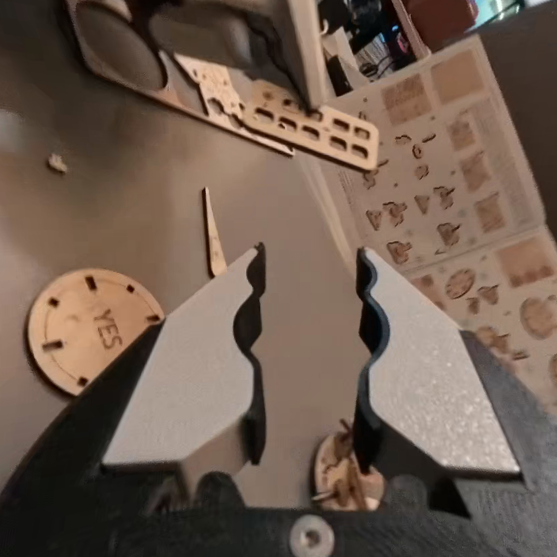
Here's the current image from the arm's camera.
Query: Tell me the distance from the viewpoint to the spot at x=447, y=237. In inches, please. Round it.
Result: It's roughly 13 inches from the lens.
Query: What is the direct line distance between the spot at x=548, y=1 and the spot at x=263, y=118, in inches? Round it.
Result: Roughly 16 inches in a straight line.
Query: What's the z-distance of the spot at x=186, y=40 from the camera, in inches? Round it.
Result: I'd say 7 inches.
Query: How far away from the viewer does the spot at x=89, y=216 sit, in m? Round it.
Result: Somewhere near 0.17 meters.
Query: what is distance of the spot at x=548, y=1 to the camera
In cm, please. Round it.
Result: That's 35 centimeters.
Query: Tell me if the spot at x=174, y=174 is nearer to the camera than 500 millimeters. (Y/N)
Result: Y
